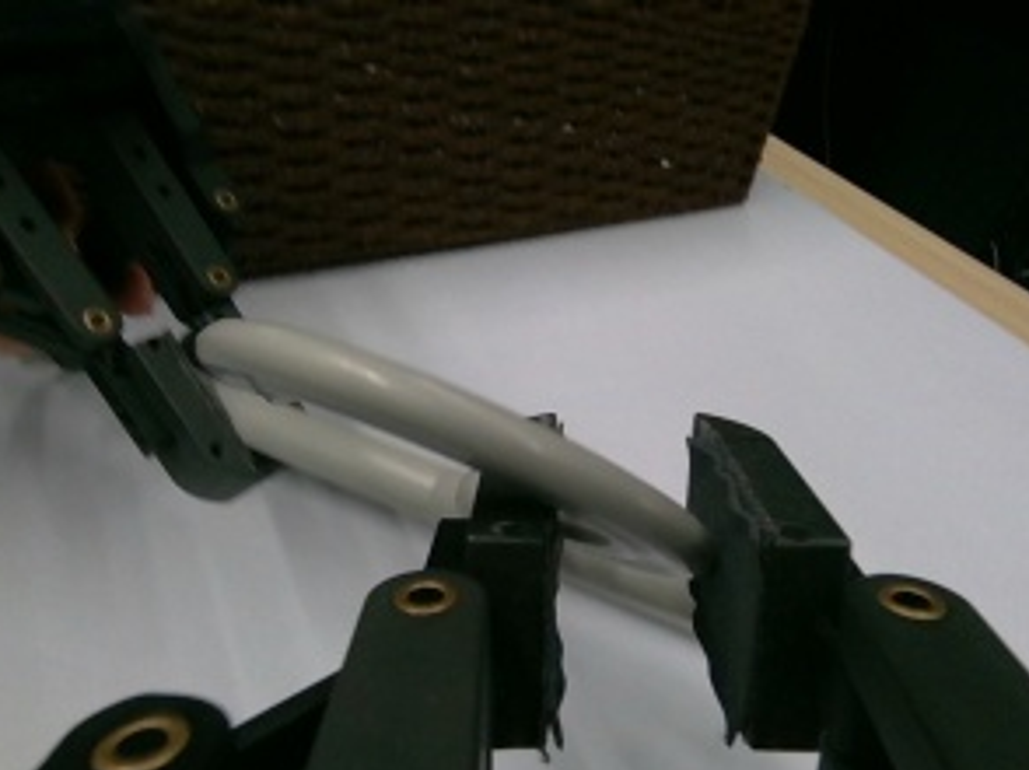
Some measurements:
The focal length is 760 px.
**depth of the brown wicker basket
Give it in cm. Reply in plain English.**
About 32.0 centimeters.

